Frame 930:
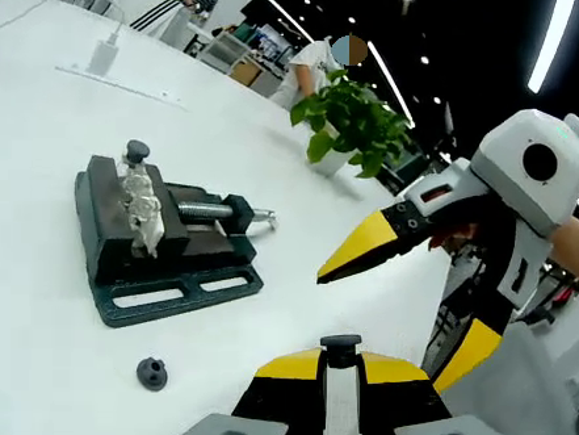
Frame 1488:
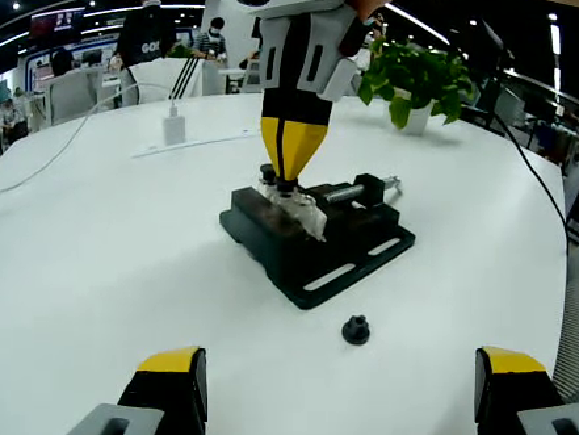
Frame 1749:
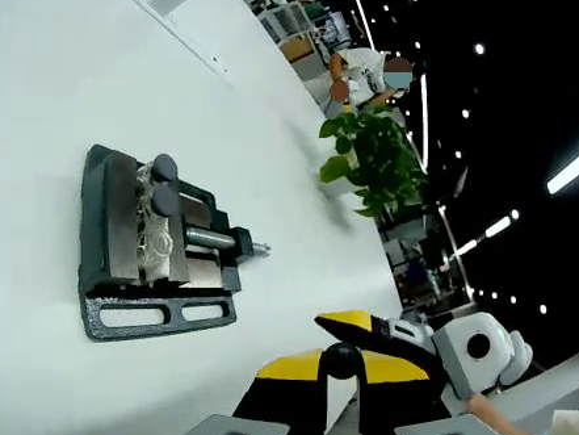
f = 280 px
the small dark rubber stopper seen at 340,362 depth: 11cm
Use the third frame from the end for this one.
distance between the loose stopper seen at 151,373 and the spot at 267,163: 47cm
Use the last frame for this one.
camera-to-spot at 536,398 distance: 99cm
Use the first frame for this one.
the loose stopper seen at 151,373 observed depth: 12cm
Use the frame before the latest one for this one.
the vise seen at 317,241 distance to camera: 21cm
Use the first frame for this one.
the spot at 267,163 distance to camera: 55cm
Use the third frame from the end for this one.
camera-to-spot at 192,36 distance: 288cm
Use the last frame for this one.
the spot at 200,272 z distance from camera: 21cm
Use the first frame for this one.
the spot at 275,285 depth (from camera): 27cm
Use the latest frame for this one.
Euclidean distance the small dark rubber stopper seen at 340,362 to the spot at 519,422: 198cm
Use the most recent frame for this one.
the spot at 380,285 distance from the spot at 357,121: 72cm
